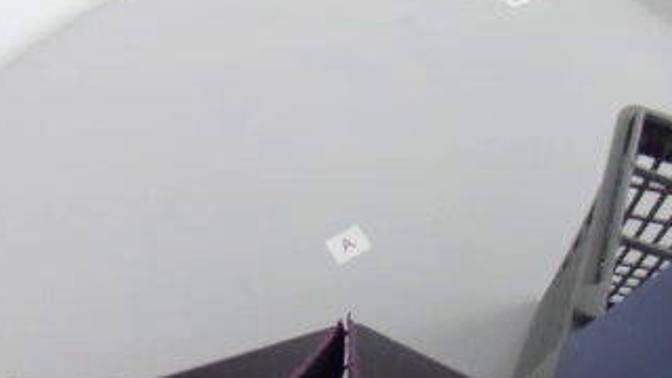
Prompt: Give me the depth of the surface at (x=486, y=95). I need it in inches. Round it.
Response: 11 inches

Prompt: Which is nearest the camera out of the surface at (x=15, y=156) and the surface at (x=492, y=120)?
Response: the surface at (x=492, y=120)

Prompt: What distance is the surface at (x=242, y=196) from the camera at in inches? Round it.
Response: 10 inches

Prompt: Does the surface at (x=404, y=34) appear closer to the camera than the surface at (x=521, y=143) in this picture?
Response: no

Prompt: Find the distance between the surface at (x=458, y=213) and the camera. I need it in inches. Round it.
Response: 9 inches

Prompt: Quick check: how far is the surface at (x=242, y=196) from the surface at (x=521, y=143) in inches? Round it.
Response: 6 inches

